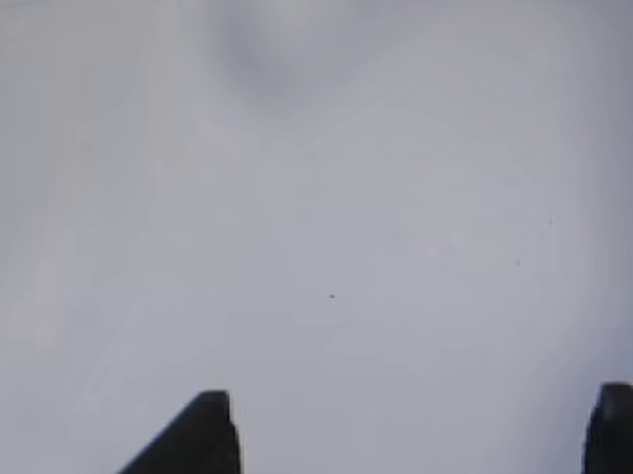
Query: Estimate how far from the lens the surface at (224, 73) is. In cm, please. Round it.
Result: 26cm, roughly.
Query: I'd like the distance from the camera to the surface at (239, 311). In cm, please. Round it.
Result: I'd say 28cm.
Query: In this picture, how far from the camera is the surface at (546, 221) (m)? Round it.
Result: It's roughly 0.25m from the lens.
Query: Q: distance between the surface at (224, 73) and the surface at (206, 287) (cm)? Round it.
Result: It's about 7cm.
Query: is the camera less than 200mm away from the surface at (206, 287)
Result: no
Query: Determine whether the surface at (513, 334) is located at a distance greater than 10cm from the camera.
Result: yes
